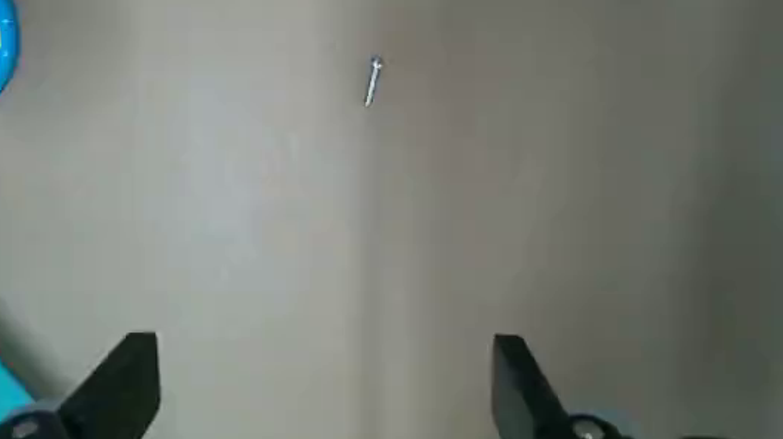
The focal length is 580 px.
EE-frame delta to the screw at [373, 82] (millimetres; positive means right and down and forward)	(14, -72, 284)
